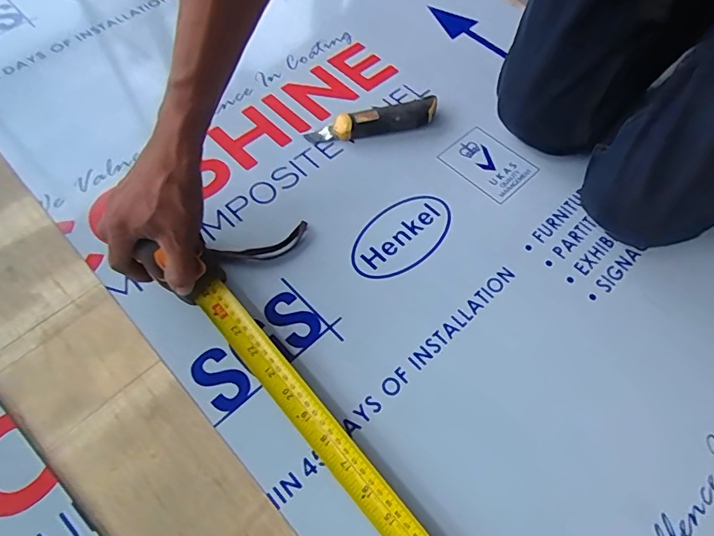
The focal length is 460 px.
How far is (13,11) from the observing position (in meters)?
0.632

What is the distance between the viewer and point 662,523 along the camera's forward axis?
358 mm

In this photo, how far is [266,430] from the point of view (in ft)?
1.271

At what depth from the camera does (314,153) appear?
53.2 centimetres

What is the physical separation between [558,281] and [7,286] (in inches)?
21.37

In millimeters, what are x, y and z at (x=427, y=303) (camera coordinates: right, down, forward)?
(68, 34, 444)

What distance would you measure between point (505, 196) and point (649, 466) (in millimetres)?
284

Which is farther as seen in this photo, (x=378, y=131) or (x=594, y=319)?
(x=378, y=131)

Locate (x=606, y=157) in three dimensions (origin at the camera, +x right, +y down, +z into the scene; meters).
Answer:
(0.239, -0.106, 0.444)

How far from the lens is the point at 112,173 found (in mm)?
509

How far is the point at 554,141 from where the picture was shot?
1.580 feet

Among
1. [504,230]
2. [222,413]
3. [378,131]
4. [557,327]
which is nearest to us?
[222,413]

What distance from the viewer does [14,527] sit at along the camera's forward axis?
34.8 cm

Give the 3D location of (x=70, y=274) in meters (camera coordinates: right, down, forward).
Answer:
(-0.285, 0.007, 0.460)

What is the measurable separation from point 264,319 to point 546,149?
33.9 cm

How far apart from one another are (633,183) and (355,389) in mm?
299

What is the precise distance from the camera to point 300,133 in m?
0.549

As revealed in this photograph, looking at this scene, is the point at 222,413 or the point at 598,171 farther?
the point at 598,171

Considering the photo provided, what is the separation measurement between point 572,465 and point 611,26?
0.373 m

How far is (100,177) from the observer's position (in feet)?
1.663

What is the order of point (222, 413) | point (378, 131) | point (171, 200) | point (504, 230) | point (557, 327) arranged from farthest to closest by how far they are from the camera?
point (378, 131)
point (504, 230)
point (557, 327)
point (222, 413)
point (171, 200)

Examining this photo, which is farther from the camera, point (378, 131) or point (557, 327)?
point (378, 131)

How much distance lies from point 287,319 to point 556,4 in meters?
0.372
